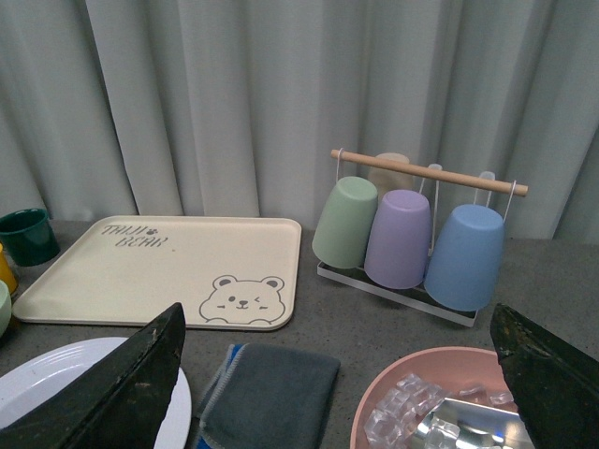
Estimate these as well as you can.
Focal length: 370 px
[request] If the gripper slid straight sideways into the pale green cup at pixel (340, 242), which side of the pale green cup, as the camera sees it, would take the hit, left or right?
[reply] left
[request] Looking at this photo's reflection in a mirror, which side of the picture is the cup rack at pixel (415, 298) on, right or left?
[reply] left
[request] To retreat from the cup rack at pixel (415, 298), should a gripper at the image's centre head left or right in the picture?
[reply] left
